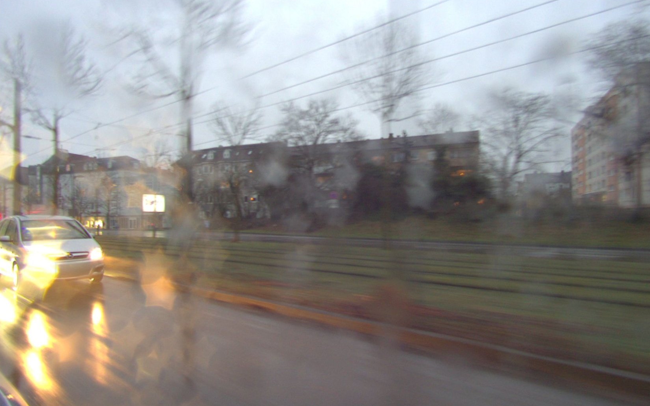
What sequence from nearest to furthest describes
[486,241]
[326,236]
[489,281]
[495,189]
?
[489,281] < [486,241] < [495,189] < [326,236]

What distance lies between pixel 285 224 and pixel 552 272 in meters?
34.9

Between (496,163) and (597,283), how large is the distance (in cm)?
2315

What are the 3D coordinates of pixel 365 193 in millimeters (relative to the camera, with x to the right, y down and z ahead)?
(3420, -808, 33454)

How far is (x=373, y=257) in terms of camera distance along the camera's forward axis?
13901 millimetres

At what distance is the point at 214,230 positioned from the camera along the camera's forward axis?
48712mm

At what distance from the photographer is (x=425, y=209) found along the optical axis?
30051mm

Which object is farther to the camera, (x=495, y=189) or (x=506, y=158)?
(x=506, y=158)

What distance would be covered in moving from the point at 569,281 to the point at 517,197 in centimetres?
2233

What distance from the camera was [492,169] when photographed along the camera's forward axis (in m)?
28.0

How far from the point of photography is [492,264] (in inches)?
453

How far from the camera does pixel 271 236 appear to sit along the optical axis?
35.8m

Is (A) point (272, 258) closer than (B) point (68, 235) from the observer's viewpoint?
No

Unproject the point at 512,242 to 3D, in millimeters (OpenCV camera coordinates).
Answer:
(10134, 2054, 21385)

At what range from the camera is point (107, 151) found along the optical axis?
919 inches

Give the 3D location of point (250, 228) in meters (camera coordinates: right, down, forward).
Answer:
(-8.74, 2.94, 46.27)

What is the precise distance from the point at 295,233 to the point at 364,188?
749cm

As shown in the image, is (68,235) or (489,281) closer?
(489,281)

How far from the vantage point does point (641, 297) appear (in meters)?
6.42

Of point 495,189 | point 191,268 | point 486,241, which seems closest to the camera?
point 191,268

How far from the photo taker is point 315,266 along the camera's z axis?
11.2m

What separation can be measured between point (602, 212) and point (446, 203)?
10036mm

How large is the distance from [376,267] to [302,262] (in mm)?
2777
